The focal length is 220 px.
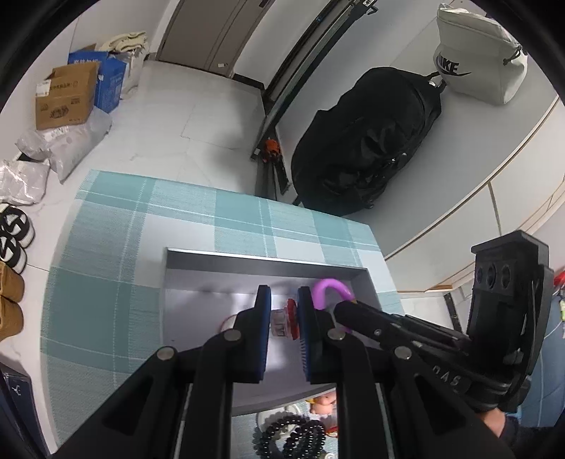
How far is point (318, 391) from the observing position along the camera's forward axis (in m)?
0.125

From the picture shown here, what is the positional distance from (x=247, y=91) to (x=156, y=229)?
2122 mm

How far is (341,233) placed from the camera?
1.084 ft

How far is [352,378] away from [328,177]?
1.612ft

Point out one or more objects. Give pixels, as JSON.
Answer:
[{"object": "black bead bracelets", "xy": [293, 438]}]

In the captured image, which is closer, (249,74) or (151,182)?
(151,182)

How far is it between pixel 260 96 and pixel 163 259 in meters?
2.234

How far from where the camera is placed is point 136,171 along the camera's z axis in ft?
2.219

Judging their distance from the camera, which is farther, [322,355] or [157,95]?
[157,95]

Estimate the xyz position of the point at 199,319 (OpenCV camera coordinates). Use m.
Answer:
(-0.067, 0.064, 0.160)

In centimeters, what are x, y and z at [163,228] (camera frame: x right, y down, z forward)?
(-11.4, -1.1, 18.6)

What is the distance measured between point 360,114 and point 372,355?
49.3 cm

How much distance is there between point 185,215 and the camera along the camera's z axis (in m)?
0.208

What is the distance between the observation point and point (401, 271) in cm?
62.6

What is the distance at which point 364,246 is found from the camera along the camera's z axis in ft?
1.123

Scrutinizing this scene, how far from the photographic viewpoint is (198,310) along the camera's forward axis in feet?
0.534

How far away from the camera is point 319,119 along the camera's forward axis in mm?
550
